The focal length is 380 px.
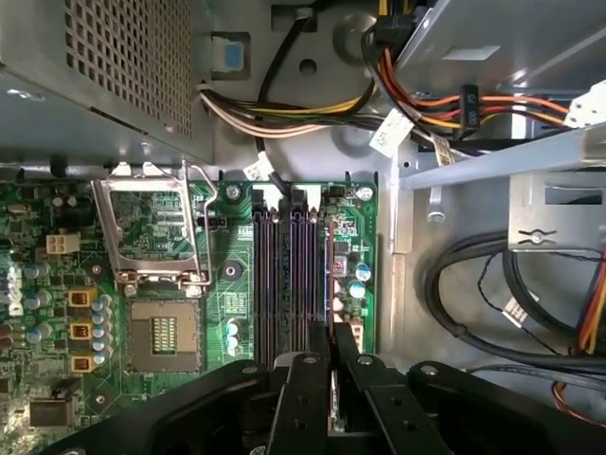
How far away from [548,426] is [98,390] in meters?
0.221

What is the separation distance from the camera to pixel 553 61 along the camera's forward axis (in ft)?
0.506

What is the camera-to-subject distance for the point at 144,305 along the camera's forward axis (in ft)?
0.678

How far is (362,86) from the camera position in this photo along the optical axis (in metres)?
0.212

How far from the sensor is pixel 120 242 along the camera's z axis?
20.4 centimetres

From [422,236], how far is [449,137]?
0.061 metres

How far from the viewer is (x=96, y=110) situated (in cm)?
9.2

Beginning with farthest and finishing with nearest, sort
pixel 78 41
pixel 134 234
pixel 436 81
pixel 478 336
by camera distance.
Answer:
pixel 478 336, pixel 134 234, pixel 436 81, pixel 78 41

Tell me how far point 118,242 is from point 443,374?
0.173 metres

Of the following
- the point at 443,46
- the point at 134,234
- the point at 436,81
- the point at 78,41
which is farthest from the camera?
the point at 134,234

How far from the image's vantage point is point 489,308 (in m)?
0.226

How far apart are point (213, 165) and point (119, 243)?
0.219 feet

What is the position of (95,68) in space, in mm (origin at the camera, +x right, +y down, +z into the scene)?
(-51, -40, 91)

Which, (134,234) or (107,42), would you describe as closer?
(107,42)

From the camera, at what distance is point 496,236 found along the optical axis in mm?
209

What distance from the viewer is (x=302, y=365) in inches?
4.63

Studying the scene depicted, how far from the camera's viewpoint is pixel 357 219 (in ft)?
0.679

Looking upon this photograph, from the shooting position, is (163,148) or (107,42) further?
(163,148)

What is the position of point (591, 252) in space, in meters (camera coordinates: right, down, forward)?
(0.128, 0.009, 0.164)

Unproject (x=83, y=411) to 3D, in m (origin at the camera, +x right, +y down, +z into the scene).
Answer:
(-0.127, 0.103, 0.213)

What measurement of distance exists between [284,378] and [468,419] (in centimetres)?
5.1

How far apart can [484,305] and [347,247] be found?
0.312ft

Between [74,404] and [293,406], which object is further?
[74,404]
